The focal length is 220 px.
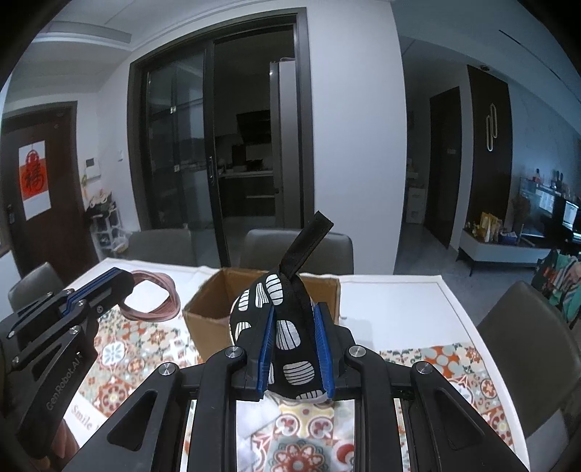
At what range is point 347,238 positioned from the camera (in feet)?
2.22

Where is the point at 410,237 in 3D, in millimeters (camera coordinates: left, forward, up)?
(-1595, 2757, 171)

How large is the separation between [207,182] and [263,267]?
112.5cm

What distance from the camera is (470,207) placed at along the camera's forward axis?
6.081 ft

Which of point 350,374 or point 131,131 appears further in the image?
point 131,131

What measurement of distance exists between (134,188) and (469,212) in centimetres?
334.2

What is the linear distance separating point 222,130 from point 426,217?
357.6 cm

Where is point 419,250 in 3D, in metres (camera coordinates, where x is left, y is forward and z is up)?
(-1.512, 2.394, -0.006)

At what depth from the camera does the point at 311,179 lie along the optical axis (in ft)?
4.41

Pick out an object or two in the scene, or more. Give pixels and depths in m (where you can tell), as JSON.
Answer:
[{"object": "white cloth", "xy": [254, 416], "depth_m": 0.276}, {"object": "open cardboard box", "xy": [209, 318]}, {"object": "pink elastic band", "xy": [159, 295]}]

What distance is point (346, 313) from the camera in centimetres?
51.1

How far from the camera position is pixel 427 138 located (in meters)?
2.70

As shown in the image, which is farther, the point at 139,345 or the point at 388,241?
the point at 388,241

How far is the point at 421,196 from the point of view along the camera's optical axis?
9.936 feet

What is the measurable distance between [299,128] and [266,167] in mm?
2281

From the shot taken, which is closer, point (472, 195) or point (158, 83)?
point (158, 83)

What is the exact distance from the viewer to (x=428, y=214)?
3.02m

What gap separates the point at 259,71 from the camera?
2545mm
